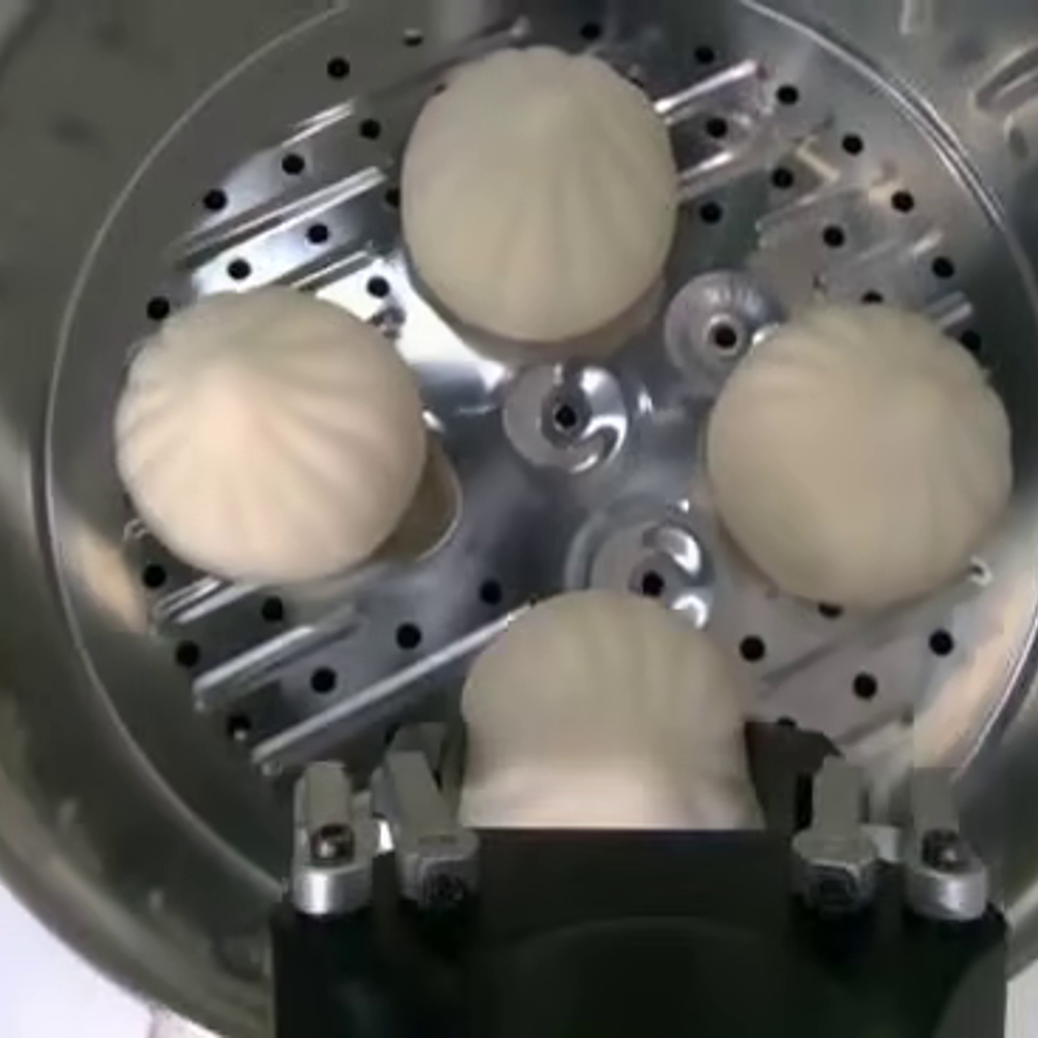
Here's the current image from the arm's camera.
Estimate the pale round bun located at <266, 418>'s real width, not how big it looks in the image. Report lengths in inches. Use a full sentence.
The estimated width of the pale round bun located at <266, 418> is 2.9 inches.
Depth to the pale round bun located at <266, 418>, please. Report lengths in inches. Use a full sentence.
In camera coordinates, the pale round bun located at <266, 418> has a depth of 8.3 inches.
